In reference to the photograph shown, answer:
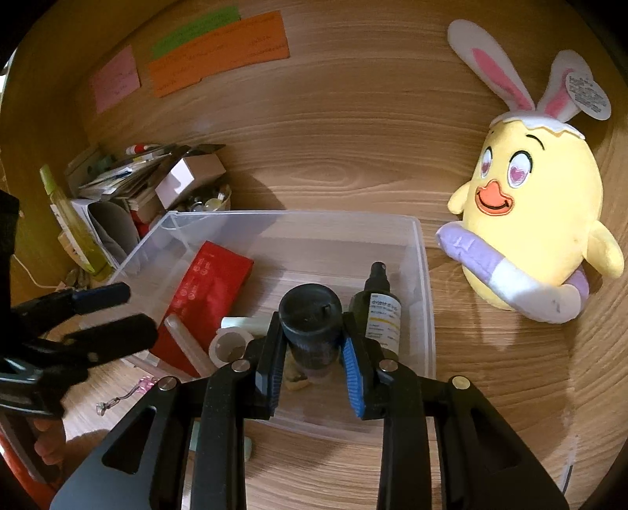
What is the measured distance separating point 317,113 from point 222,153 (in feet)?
0.472

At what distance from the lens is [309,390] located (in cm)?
16.5

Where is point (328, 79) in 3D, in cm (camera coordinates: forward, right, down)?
(20.6, 2.0, -19.3)

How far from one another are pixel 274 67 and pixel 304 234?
0.195 metres

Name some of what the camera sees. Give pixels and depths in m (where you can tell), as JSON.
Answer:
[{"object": "red pack", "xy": [212, 290], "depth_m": 0.212}, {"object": "yellow bunny-eared plush", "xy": [537, 220]}, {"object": "white tape roll", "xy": [230, 345], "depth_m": 0.180}, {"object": "clear plastic bin", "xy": [425, 283]}, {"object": "dark green spray bottle", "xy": [382, 318], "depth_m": 0.156}, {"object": "black-capped purple bottle", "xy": [310, 318], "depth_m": 0.101}]

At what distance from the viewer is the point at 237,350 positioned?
0.183m

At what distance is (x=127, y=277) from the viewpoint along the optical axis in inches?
7.34

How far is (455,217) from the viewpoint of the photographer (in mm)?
273

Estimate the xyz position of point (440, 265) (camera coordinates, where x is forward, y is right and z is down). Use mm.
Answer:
(237, 143, 5)

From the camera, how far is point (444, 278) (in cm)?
22.4

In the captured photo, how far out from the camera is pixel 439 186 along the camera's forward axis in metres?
0.256

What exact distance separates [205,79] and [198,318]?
0.935ft

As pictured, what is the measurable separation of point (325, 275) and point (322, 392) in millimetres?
120

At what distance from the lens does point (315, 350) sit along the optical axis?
10.3 centimetres

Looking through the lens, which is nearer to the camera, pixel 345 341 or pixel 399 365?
pixel 399 365

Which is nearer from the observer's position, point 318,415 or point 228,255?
point 318,415

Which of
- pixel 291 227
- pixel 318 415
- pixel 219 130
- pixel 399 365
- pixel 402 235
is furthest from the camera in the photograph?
pixel 219 130

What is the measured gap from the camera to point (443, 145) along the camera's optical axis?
220 millimetres
